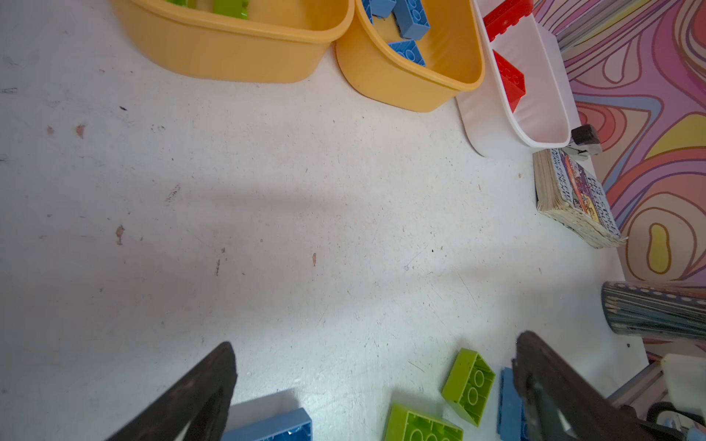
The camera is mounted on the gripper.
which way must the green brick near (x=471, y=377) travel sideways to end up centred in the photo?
Left.
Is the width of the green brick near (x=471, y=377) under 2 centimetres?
No.
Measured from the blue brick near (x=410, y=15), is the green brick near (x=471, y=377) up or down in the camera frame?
Down.
